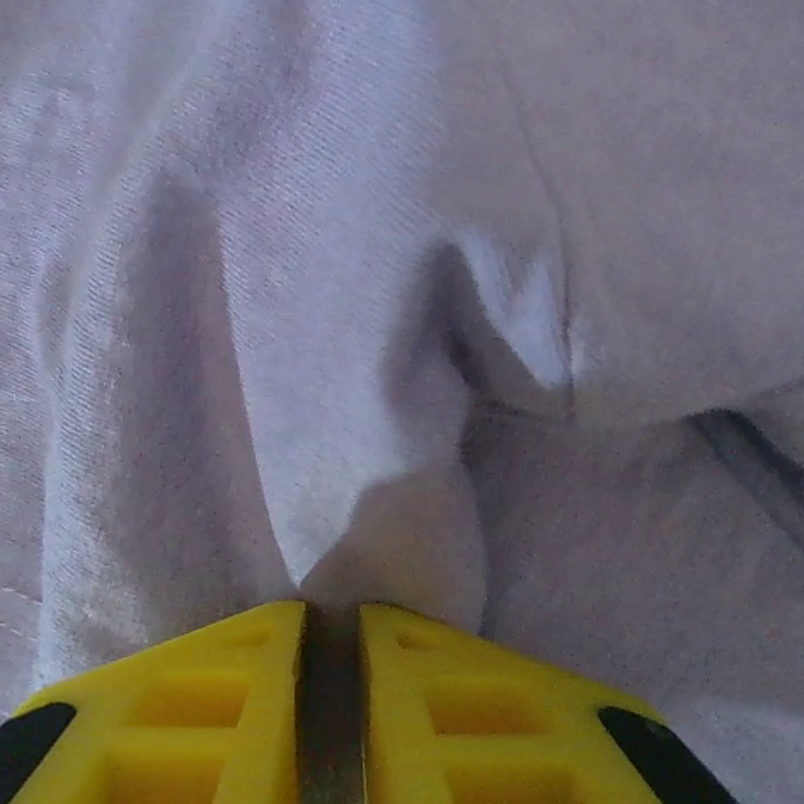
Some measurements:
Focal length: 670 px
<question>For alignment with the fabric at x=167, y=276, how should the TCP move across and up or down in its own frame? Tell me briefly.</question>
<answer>The gripper should go 2.3 cm left and 4.6 cm up.</answer>
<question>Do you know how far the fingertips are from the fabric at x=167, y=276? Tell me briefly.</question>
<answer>I'd put it at 5.4 cm.</answer>
